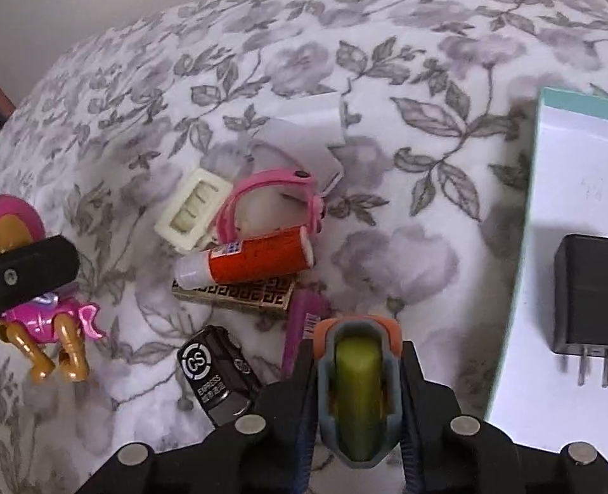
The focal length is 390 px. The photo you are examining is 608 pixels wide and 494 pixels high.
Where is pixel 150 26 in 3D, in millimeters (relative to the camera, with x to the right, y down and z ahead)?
(-257, -349, 521)

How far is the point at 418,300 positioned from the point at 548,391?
0.079m

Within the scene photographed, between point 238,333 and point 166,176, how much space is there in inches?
6.18

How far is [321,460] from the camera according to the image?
167 millimetres

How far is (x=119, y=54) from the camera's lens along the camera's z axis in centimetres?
50.5

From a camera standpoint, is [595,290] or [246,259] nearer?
[595,290]

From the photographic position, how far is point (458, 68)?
25.5 cm

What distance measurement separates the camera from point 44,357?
0.410 feet

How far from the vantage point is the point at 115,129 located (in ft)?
1.243

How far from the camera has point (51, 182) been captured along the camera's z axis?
38.5 centimetres

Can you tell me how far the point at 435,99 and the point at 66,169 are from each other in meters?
0.391

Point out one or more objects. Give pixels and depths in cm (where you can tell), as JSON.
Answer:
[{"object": "teal-rimmed white tray", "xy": [536, 182]}, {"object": "orange carrot knife toy", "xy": [358, 398], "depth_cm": 9.0}, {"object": "black charger", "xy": [597, 293], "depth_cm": 13.0}]

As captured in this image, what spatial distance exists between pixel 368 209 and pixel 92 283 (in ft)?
0.716

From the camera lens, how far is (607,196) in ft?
0.560

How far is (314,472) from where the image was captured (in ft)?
0.542

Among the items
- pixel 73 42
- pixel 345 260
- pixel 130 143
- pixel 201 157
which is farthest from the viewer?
pixel 73 42

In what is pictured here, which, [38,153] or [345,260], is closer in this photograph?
[345,260]

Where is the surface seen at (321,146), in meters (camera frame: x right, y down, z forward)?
(0.009, -0.056, 0.212)
